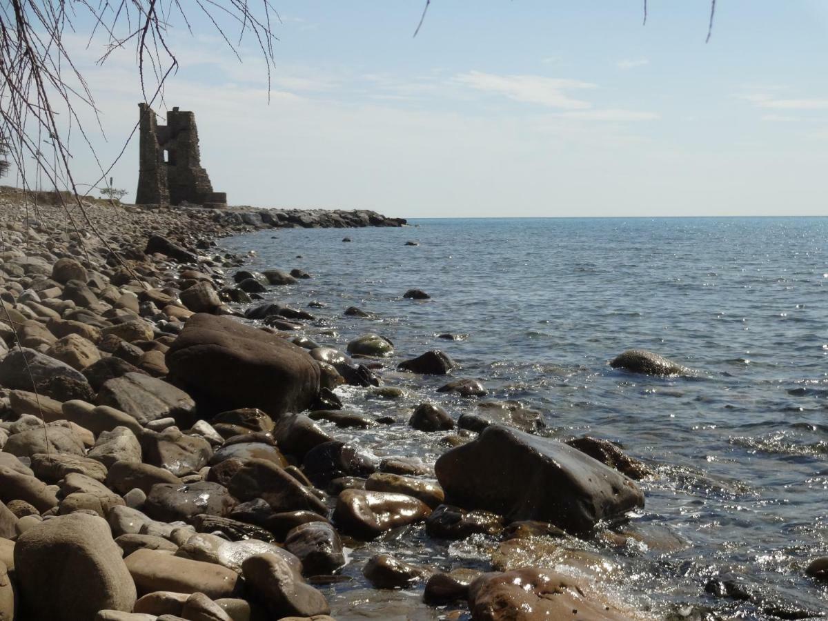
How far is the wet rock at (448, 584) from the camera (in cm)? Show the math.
Opposite edges: (425, 586), (480, 575)
Real span ≈ 29.2 cm
Span in the image = √((480 − 425)² + (586 − 575)²) = 56 px
Focal length ≈ 810 px
Distance = focal length × real span / span in the image = 810 × 29.2 / 56 = 422.4 cm
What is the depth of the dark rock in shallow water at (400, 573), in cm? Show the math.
Opposite edges: (368, 559), (424, 579)
Real span ≈ 32.1 cm
Span in the image = √((424 − 368)² + (579 − 559)²) = 59 px
Distance = focal length × real span / span in the image = 810 × 32.1 / 59 = 440.7 cm
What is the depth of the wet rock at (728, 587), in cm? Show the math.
Opposite edges: (704, 588), (751, 595)
Real span ≈ 26.4 cm
Span in the image = √((751 − 704)² + (595 − 588)²) = 48 px
Distance = focal length × real span / span in the image = 810 × 26.4 / 48 = 445.5 cm
